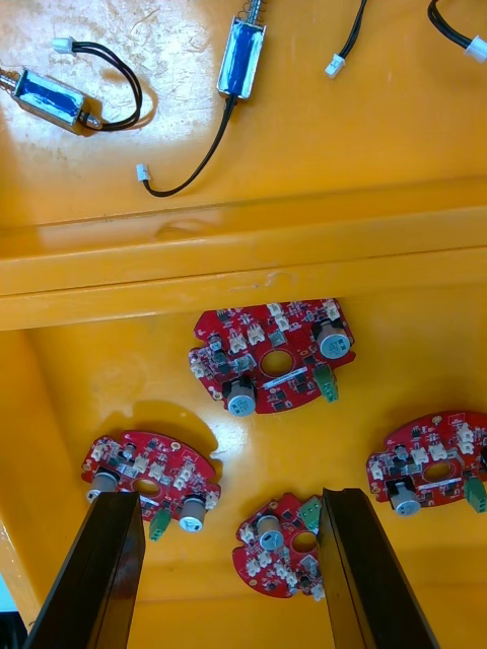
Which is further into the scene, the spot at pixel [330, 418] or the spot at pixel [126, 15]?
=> The farther one is the spot at pixel [330, 418].
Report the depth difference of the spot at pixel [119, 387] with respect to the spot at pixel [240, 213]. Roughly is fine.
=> Depth difference is 64 millimetres.
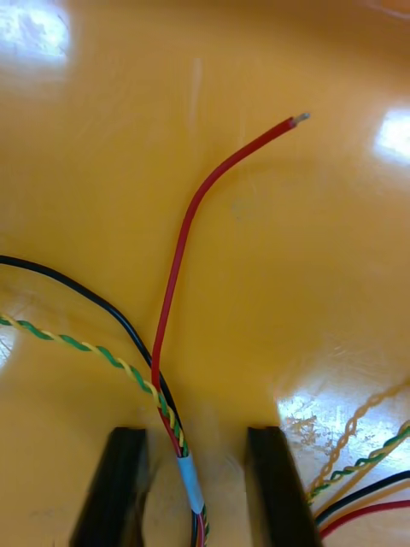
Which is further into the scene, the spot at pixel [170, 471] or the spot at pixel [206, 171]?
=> The farther one is the spot at pixel [170, 471].
